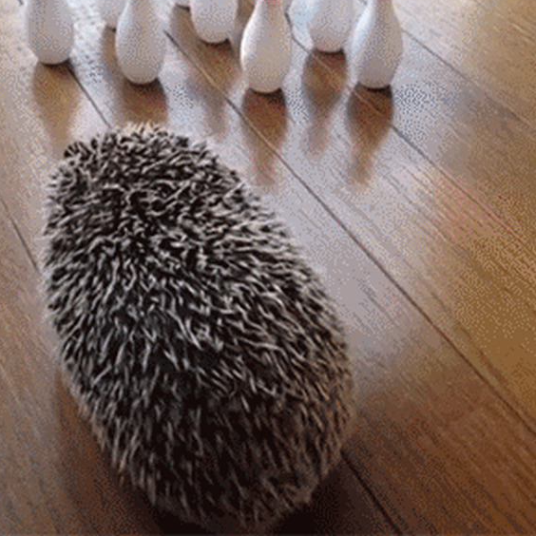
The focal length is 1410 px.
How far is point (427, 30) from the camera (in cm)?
83.6
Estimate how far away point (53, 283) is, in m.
0.565
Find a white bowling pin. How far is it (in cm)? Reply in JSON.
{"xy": [266, 28], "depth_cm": 75.3}
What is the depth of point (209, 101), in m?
0.769
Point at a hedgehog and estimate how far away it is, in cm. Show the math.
Pixel: (193, 330)
Opposite edges: (99, 136), (284, 515)
Apparent size = sqrt((284 - 99)^2 + (515 - 136)^2) = 422 px
Real size ≈ 16.0 cm
Distance from the camera = focal length * real size / apparent size = 1410 * 16.0 / 422 = 53.5 cm
